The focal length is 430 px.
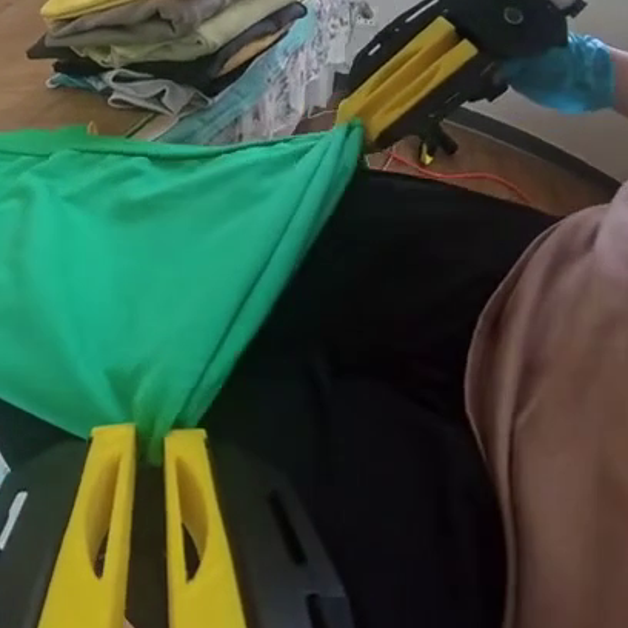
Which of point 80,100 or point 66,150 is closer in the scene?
point 66,150

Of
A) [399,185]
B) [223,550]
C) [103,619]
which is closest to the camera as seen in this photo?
[103,619]

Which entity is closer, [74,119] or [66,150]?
[66,150]

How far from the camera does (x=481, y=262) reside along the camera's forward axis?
0.290 meters

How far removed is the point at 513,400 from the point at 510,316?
0.050m

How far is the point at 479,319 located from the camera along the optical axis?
0.262m

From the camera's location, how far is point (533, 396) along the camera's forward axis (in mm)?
206

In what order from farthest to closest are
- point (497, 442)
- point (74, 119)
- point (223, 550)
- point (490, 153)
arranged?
point (490, 153), point (74, 119), point (497, 442), point (223, 550)

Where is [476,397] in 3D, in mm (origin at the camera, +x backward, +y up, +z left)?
(-236, -41, -90)

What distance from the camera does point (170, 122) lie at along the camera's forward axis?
1.715ft

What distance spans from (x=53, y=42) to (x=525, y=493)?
68.9cm

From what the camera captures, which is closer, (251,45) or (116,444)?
(116,444)

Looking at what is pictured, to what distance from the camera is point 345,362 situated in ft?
0.877

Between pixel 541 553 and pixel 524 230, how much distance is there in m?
0.222

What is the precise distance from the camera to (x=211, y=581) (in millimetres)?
67

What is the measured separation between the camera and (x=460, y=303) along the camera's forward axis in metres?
0.275

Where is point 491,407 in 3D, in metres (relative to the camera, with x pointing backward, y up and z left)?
(-0.222, -0.042, -0.094)

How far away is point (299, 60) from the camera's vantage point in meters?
0.972

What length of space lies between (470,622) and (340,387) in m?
0.139

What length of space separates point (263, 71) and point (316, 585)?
82.8cm

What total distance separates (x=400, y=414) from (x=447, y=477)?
0.043 metres

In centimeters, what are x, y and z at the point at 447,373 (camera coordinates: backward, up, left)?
(-26.2, -3.2, -8.0)

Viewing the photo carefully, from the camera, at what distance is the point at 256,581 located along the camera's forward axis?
0.225 feet
